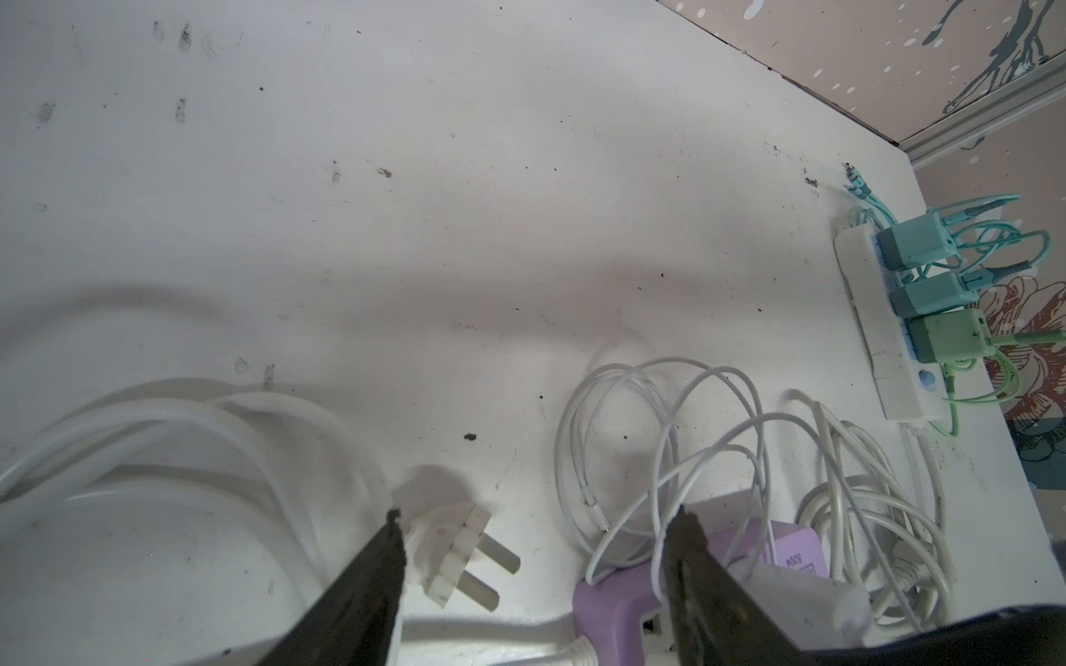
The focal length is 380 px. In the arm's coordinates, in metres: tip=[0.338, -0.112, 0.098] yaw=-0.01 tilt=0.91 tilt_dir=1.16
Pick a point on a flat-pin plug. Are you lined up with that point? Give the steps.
Flat-pin plug: pixel (456, 548)
Where the gripper would land, going straight down: (441, 511)
Offset right in the image: about 0.007 m
Offset up in the image: about -0.014 m
Image right, in the arm's axes = (cos(yaw), sin(yaw)) = (cos(-0.01), sin(-0.01)) = (1.000, -0.010)
Image up, in the arm's axes = (-sin(yaw), cos(yaw)) = (0.010, 1.000)
Move = offset right * image right + offset up * image up = 0.007 * (1.000, -0.010) + (-0.014) * (0.010, 1.000) = (0.007, -0.014) m
New position = tip + move = (0.338, -0.112) + (0.007, -0.014) = (0.345, -0.126) m
Distance to move = sqrt(0.007^2 + (-0.014)^2) = 0.016 m
Lined up (within 0.02 m)? 0.016 < 0.02, so yes
